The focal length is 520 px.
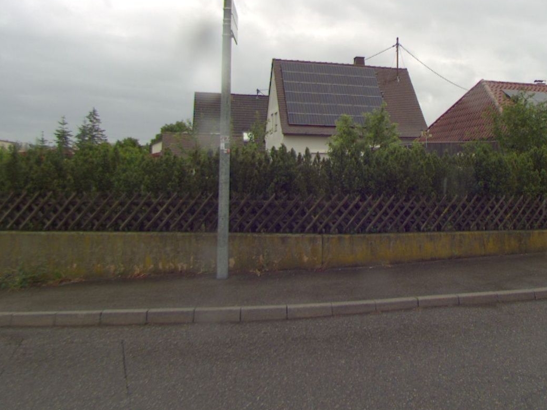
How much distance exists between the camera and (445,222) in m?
8.22

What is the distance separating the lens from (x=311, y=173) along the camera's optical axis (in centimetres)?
827

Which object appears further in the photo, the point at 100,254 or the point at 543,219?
the point at 543,219

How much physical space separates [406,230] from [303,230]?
5.38 feet

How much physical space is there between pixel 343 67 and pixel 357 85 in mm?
1705

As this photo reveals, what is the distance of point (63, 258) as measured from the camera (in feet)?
27.0

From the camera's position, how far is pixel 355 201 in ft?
26.0

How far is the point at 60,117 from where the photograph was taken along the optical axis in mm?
40766

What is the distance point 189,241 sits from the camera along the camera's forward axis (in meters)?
8.02

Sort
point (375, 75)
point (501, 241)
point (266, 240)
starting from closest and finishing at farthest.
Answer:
point (266, 240) < point (501, 241) < point (375, 75)

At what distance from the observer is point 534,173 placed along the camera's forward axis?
8.68 meters

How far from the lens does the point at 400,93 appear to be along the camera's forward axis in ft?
109

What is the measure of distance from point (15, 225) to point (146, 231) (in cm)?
214

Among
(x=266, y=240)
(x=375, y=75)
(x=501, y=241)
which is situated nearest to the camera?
(x=266, y=240)

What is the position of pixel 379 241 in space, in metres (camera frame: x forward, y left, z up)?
(7.97, -1.63, -0.54)

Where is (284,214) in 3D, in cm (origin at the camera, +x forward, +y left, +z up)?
(808, -18, -14)

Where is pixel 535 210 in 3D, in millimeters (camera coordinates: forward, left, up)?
(9012, -4698, -111)

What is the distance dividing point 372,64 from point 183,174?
28.5 m

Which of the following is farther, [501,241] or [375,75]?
[375,75]

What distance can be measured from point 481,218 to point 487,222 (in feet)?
0.51

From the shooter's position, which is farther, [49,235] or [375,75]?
[375,75]

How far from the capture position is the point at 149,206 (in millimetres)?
8192

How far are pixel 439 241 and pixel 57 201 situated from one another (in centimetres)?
588
